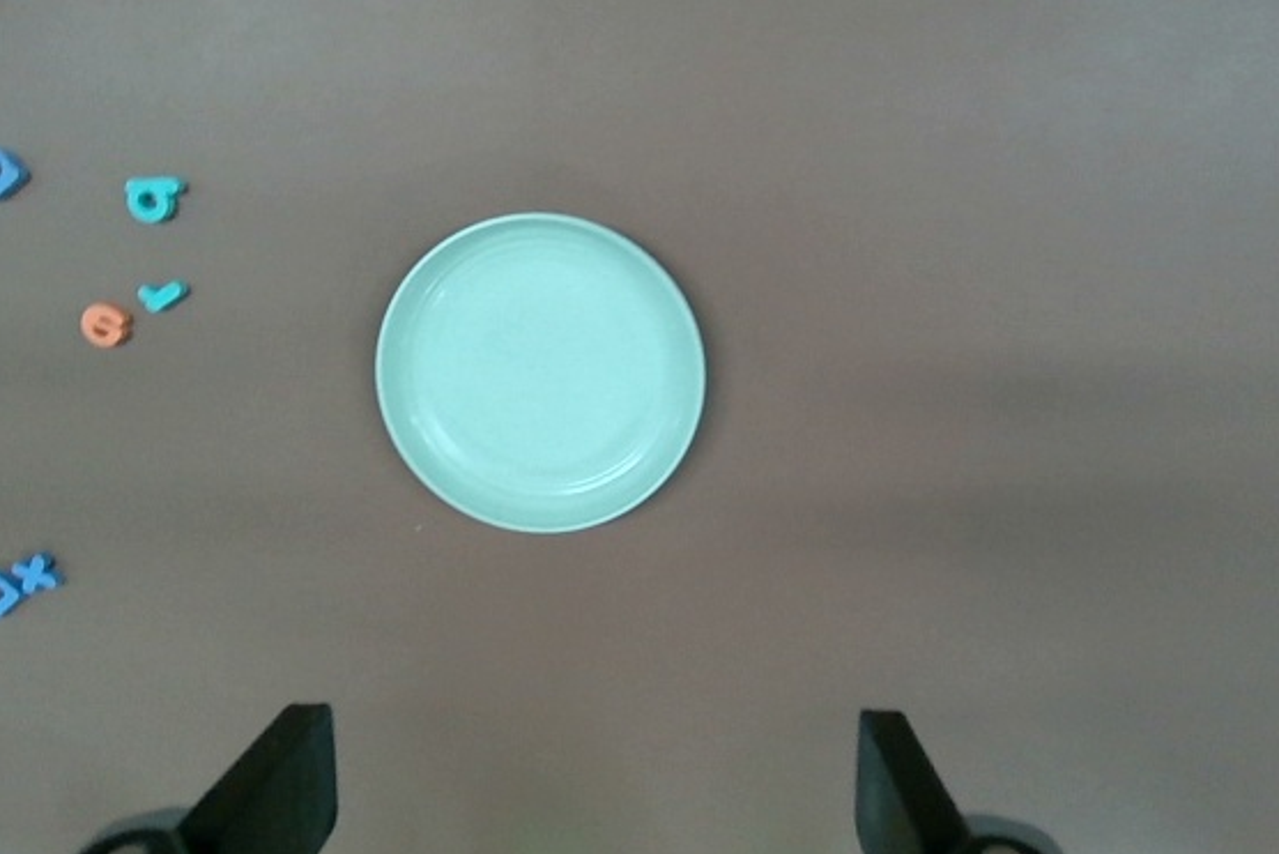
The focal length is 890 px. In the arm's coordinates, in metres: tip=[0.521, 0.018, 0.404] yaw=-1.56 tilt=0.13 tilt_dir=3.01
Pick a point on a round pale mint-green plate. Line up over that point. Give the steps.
Round pale mint-green plate: at (537, 346)
Where the gripper would land: (650, 344)
Offset right in the picture ≈ -0.070 m
Offset up in the picture ≈ 0.000 m
Picture right, in the arm's axes = (cos(yaw), sin(yaw)) = (cos(-1.56), sin(-1.56)) = (0.011, -1.000)
Picture up, in the arm's axes = (-sin(yaw), cos(yaw)) = (1.000, 0.011)
Move = offset right × picture right + offset up × picture up = -0.070 × (0.011, -1.000) + 0.000 × (1.000, 0.011) = (-0.001, 0.070) m
Goal = tip + move = (0.521, 0.018) + (-0.001, 0.070) = (0.520, 0.088) m
Length of the move = √((-0.001)² + 0.070²) = 0.070 m
Lined up before the move (within 0.02 m)? 0.070 ≥ 0.02, so no
